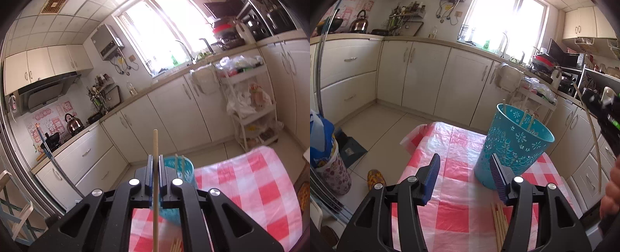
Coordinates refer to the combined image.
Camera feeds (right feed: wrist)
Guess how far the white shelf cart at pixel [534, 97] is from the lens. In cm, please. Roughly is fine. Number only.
73
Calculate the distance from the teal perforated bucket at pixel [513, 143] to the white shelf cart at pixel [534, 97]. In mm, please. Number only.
738
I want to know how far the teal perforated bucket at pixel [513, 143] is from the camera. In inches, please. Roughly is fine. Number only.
7
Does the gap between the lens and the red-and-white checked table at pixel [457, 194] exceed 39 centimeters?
no
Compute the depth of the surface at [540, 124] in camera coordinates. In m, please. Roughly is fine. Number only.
0.24
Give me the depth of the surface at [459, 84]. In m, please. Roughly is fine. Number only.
1.00
